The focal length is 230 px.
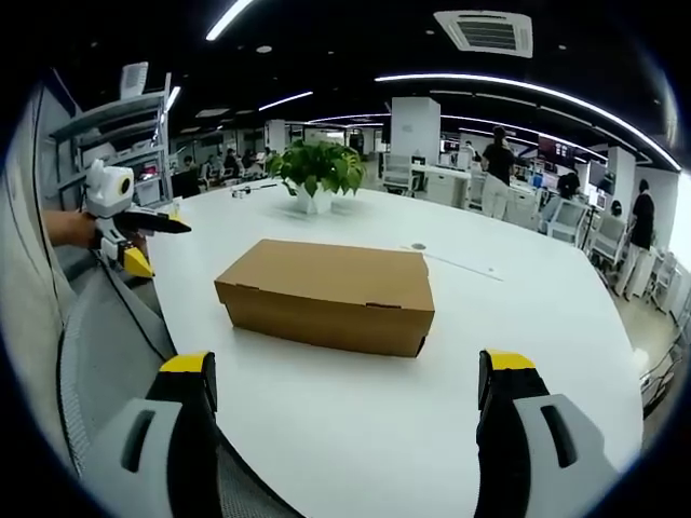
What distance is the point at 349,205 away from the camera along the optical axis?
100.1cm

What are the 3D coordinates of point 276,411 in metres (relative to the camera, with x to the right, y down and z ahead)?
(-0.081, 0.183, 0.211)

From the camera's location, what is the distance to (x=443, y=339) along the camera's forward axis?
314 millimetres

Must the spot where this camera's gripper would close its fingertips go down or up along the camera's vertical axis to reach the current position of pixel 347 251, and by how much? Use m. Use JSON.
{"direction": "up", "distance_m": 0.061}

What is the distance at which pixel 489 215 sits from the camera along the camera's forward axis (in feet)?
7.805

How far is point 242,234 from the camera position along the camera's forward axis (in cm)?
69.2

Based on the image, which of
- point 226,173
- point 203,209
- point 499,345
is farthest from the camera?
point 226,173

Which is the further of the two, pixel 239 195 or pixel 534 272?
pixel 239 195

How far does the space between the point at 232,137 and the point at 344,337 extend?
7.041m

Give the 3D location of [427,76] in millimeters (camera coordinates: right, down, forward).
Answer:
(1449, -3221, 2956)

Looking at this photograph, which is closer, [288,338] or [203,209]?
[288,338]

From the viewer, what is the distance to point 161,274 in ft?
1.507

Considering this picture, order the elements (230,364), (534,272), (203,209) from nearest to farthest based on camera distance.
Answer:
(230,364) → (534,272) → (203,209)

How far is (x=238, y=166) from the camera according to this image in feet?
17.233

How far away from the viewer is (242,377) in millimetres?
248

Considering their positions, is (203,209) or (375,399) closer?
(375,399)

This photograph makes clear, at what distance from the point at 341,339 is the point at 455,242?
1.696 feet

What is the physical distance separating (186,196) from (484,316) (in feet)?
10.395

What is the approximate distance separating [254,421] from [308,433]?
0.064 metres

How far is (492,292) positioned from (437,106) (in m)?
6.199

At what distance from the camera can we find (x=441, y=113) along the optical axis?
198.21 inches

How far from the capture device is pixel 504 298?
393mm

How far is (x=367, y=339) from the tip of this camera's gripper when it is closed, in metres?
0.164

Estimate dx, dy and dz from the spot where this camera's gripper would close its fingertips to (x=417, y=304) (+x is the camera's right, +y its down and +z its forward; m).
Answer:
(0.071, 0.002, 0.123)

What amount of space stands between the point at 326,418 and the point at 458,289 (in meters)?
0.355

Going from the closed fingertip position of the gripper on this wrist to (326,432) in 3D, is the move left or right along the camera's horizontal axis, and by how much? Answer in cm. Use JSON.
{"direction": "left", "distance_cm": 3.3}

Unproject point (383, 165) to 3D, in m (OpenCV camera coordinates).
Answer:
(0.599, -1.432, 3.412)
